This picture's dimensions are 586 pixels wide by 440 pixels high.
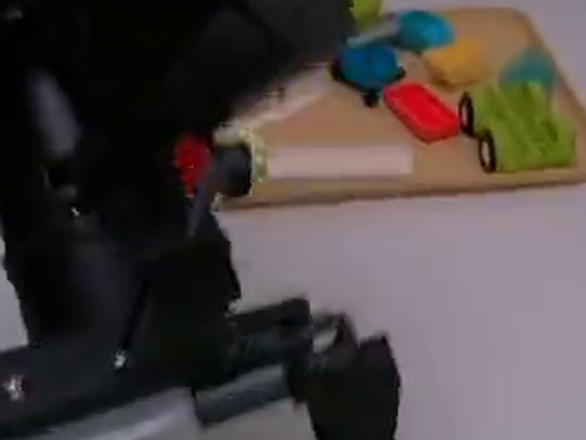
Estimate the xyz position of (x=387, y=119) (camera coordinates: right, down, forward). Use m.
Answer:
(0.072, -0.076, 0.538)

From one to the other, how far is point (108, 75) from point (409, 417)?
0.731ft

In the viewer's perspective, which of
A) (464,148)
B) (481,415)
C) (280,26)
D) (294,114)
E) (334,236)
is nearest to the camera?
(280,26)

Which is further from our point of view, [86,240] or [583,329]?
[583,329]

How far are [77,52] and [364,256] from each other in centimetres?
26.4

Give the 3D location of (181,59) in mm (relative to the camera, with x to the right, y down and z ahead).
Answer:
(-26, -39, 178)

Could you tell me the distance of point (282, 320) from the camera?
0.210 metres

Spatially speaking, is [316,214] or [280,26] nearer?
[280,26]

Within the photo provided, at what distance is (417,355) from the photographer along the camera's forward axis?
0.367 meters

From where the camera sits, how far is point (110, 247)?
0.208 m

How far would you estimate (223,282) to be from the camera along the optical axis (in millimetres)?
215

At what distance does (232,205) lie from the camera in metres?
0.474

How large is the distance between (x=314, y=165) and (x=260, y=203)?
0.044m

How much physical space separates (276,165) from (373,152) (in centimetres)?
6.6

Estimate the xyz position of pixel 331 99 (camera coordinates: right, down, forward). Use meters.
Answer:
(0.031, -0.095, 0.568)

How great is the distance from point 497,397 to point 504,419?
13mm

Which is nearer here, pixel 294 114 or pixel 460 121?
pixel 460 121

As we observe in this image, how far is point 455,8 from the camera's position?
666 mm

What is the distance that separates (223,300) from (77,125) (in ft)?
0.213

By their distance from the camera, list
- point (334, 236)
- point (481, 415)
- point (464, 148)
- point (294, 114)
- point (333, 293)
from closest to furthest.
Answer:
point (481, 415) → point (333, 293) → point (334, 236) → point (464, 148) → point (294, 114)

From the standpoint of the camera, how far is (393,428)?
8.35 inches

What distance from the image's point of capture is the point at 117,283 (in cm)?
20.5

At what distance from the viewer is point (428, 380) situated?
35.4 cm
